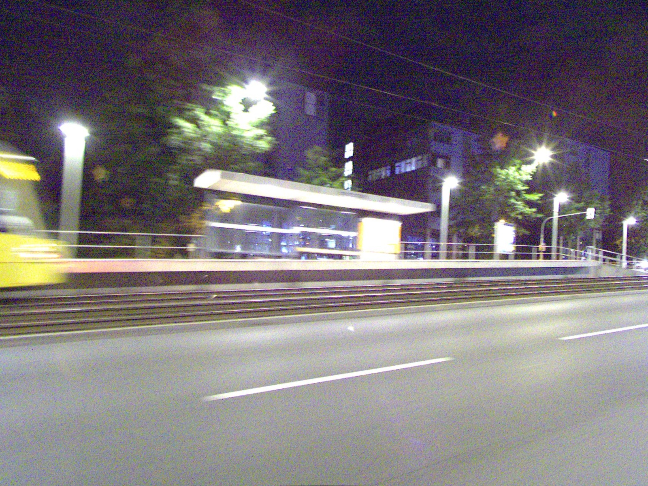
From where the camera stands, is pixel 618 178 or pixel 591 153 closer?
pixel 618 178

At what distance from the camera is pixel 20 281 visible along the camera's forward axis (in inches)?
357

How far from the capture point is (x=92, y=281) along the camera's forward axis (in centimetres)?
1260

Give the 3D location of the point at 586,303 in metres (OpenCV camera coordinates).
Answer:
(6.86, 1.53, 10.40)

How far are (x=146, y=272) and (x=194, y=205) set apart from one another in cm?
1340

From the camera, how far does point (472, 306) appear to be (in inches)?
376

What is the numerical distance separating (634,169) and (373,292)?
209 feet

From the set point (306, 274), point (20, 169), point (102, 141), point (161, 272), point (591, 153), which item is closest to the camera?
point (20, 169)

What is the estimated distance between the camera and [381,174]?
6820cm

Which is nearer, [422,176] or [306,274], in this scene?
[306,274]

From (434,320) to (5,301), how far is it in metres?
10.7

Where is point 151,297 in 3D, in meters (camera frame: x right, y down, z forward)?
(-4.67, 1.42, 10.77)

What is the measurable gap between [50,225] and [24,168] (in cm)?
201

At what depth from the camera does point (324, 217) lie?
33.6m

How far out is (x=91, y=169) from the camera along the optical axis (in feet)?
93.0

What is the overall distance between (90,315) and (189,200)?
60.5 feet

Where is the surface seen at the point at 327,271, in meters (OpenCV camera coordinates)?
(0.14, 1.18, 16.90)

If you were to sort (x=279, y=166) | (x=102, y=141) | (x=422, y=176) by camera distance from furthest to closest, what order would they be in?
(x=422, y=176) > (x=279, y=166) > (x=102, y=141)

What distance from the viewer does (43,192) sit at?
11009 mm

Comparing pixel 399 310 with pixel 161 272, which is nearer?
pixel 399 310

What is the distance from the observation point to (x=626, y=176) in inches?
2284

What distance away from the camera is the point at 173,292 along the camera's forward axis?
12463mm

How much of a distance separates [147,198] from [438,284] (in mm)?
23086
